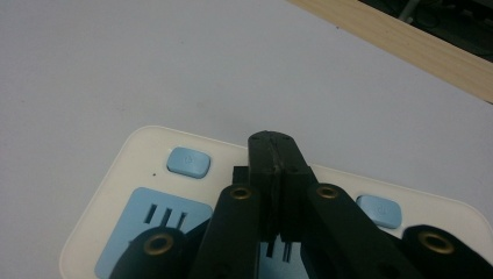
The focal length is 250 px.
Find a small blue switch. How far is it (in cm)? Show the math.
Position in the image: (188, 162)
Endpoints: (169, 157), (208, 168)
Span in pixels = √((208 − 169)² + (168 − 157)²) = 41 px
Real span ≈ 1.8 cm
Depth = focal length × real span ÷ span in pixels = 250 × 1.8 ÷ 41 = 11.0 cm
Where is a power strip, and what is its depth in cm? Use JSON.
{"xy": [138, 171], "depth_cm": 10.9}
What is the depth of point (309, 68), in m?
0.198
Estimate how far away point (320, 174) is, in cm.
11.4
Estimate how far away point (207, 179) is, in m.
0.109
